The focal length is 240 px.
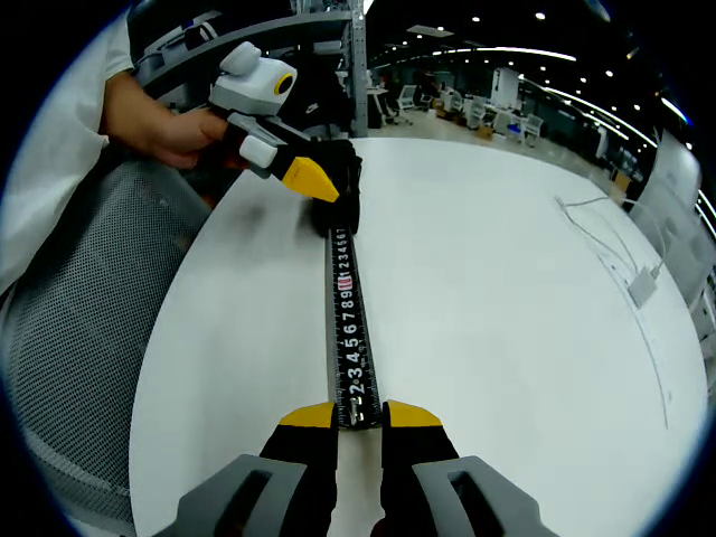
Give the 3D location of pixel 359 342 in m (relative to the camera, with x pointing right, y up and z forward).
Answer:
(0.000, -0.033, 0.133)

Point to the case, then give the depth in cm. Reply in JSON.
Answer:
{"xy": [339, 172], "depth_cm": 20.5}

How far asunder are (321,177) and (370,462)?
0.686 feet

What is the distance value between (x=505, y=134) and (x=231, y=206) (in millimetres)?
4096

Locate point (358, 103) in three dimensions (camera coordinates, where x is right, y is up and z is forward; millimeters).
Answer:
(-7, 704, 723)

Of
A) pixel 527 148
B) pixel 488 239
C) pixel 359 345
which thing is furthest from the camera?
pixel 527 148

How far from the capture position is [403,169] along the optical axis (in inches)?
13.55

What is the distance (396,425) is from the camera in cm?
8.2

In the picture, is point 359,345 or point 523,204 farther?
point 523,204

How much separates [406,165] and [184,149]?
331mm

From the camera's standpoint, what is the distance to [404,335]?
16.0cm

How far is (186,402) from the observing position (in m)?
0.12

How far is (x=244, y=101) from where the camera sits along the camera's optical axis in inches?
6.18

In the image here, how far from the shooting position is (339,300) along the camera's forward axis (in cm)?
16.0

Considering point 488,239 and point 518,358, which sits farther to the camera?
point 488,239

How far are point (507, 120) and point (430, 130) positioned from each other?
134.3 cm

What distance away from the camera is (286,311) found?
174 millimetres

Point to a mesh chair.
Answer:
(102, 336)

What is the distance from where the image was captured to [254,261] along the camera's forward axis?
0.21 m
